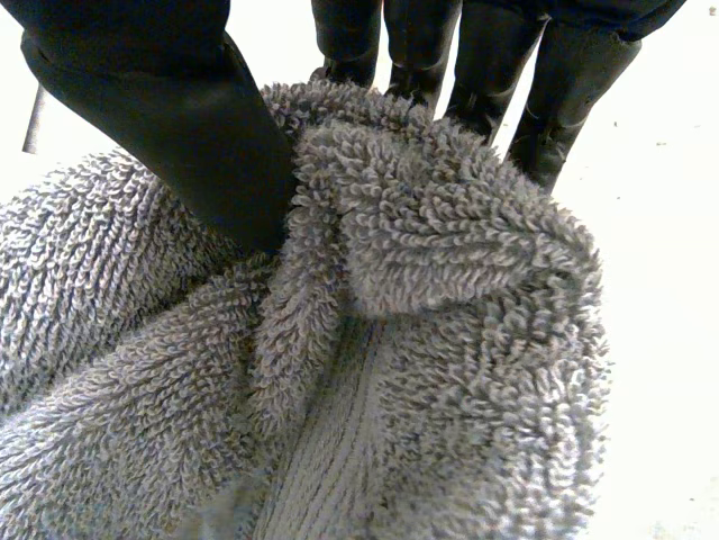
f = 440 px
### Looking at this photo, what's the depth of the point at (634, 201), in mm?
About 568 millimetres.

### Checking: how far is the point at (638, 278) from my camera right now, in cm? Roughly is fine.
About 57 centimetres.

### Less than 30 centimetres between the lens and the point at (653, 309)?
No.

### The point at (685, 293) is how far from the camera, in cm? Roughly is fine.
About 56 centimetres.

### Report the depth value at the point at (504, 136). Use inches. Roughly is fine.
About 24 inches.

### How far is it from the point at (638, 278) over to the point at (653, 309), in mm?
About 45 millimetres.

